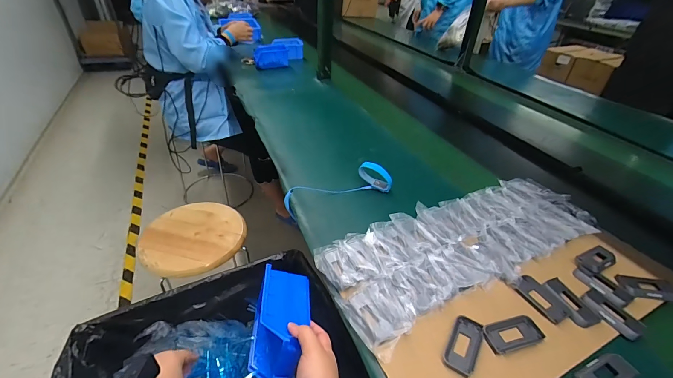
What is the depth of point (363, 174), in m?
0.64
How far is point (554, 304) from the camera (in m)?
0.47
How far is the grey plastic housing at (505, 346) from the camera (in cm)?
42.8
